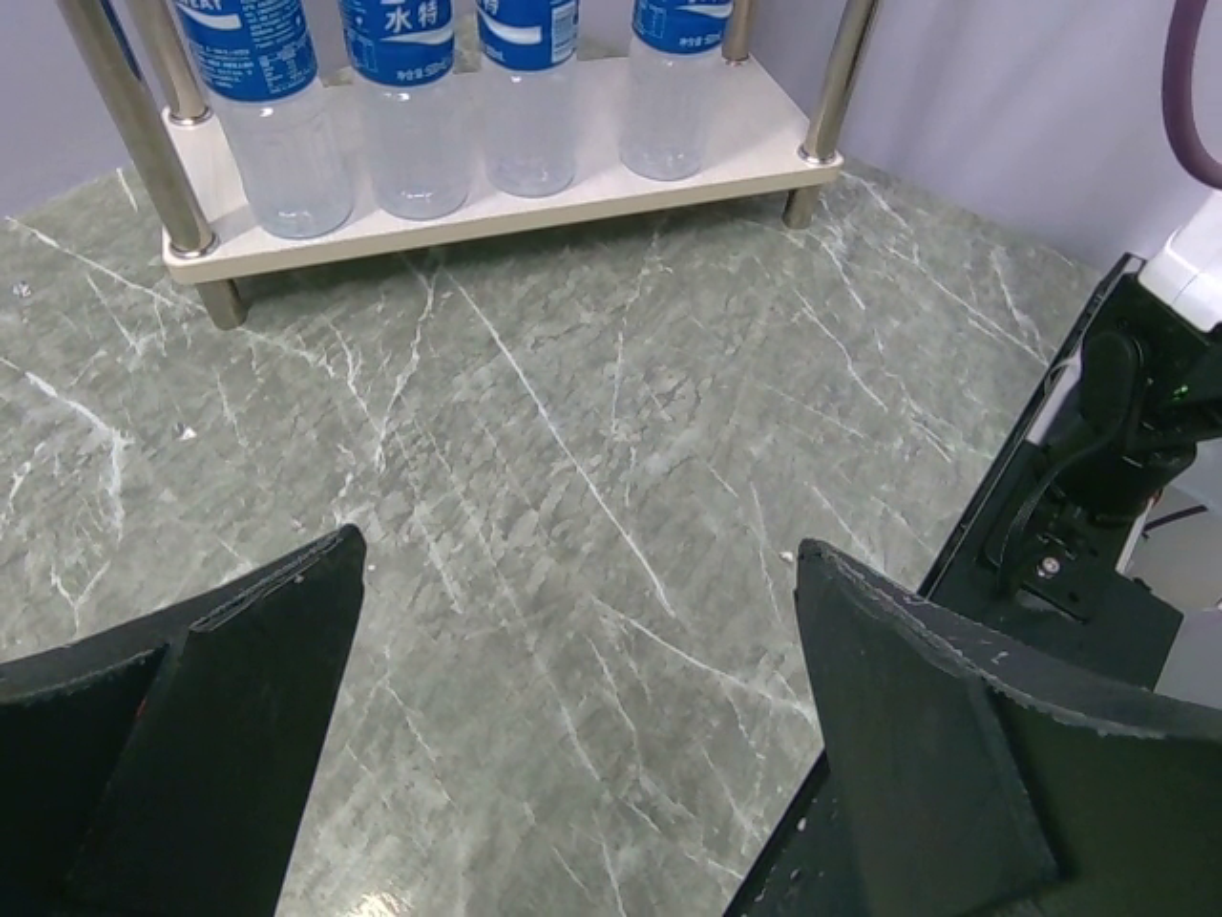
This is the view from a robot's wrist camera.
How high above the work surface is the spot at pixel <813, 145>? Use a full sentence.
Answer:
Measured up from the work surface, the spot at pixel <813, 145> is at 2.9 inches.
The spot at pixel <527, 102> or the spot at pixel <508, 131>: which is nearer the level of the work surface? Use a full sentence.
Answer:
Of the spot at pixel <527, 102> and the spot at pixel <508, 131>, the spot at pixel <508, 131> is lower.
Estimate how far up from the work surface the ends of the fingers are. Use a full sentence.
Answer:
The tool tip's height over the work surface is 10.2 inches.
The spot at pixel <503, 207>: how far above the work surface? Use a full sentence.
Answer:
The spot at pixel <503, 207> is 2.5 inches above the work surface.
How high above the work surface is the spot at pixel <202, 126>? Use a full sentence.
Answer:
Measured up from the work surface, the spot at pixel <202, 126> is at 2.6 inches.
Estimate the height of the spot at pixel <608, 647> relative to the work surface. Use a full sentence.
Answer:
The spot at pixel <608, 647> is 0.0 inches above the work surface.
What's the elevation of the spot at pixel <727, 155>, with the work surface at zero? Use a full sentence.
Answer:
Relative to the work surface, the height of the spot at pixel <727, 155> is 2.5 inches.
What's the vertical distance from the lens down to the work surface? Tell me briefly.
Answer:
The lens's height over the work surface is 15.4 inches.
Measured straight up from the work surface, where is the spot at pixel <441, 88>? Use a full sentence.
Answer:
Measured up from the work surface, the spot at pixel <441, 88> is at 5.9 inches.
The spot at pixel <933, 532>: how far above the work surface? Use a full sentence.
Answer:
Measured up from the work surface, the spot at pixel <933, 532> is at 0.0 inches.
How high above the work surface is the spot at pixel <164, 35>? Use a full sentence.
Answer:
Measured up from the work surface, the spot at pixel <164, 35> is at 4.9 inches.
